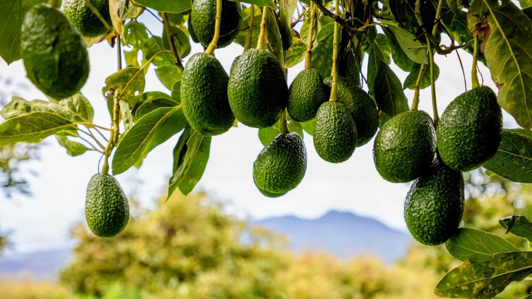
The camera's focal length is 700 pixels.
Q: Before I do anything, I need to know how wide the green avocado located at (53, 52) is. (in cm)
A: roughly 6.0 centimetres
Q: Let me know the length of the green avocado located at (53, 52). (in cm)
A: roughly 9.1 centimetres
